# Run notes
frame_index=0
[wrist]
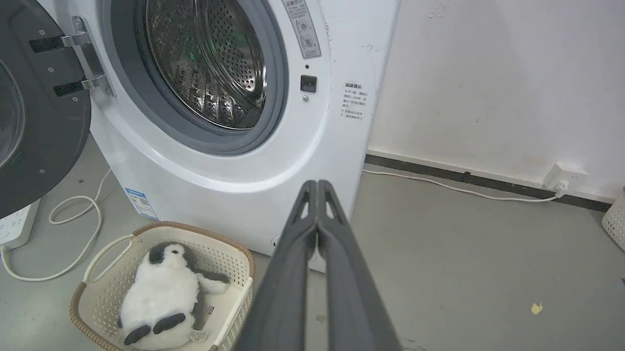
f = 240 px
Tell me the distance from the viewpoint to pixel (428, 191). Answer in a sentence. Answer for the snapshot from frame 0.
The camera is 88.0 centimetres from pixel (428, 191).
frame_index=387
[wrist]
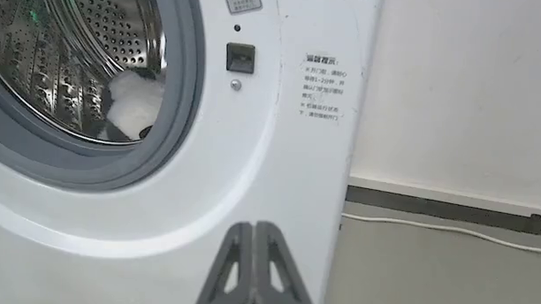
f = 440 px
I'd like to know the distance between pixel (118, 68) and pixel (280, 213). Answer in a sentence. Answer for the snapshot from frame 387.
It comes to 45.9 centimetres.
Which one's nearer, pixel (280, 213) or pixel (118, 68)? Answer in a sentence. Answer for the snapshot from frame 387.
Pixel (280, 213) is nearer.
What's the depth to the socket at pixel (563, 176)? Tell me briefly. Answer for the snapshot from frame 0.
About 75.9 centimetres from the camera.
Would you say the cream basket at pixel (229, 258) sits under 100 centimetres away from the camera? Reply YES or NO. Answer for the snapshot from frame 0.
YES.
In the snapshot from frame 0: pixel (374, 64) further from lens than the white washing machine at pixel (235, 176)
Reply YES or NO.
NO.
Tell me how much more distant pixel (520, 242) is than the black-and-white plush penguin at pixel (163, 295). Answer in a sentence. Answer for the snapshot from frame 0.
Pixel (520, 242) is farther by 26.9 centimetres.
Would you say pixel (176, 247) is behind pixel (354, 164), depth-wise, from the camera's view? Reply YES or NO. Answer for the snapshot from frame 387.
NO.
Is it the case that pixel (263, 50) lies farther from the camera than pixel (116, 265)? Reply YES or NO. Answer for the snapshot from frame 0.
NO.
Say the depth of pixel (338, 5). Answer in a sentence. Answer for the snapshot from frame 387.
Its depth is about 29.6 centimetres.
